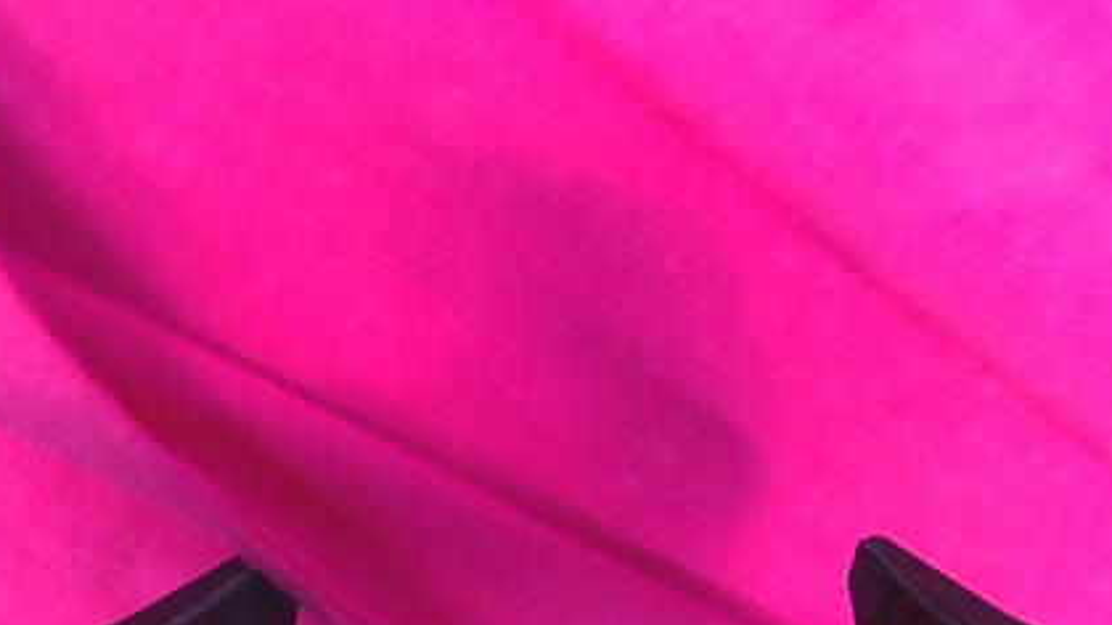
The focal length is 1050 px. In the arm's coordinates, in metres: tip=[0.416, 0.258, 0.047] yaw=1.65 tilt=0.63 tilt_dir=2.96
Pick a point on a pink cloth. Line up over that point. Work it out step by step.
Pink cloth: at (522, 210)
Going straight down, the gripper lands at: (554, 525)
Offset right in the picture ≈ -0.003 m
Offset up in the picture ≈ 0.048 m
Picture right, in the arm's axes = (cos(yaw), sin(yaw)) = (cos(1.65), sin(1.65)) = (-0.079, 0.997)
Picture up, in the arm's axes = (-sin(yaw), cos(yaw)) = (-0.997, -0.079)
Move = offset right × picture right + offset up × picture up = -0.003 × (-0.079, 0.997) + 0.048 × (-0.997, -0.079) = (-0.048, -0.007) m
Target = tip + move = (0.416, 0.258) + (-0.048, -0.007) = (0.368, 0.251) m
Distance to move = √((-0.048)² + (-0.007)²) = 0.049 m
Already lined up (within 0.02 m)? 0.049 ≥ 0.02, so no
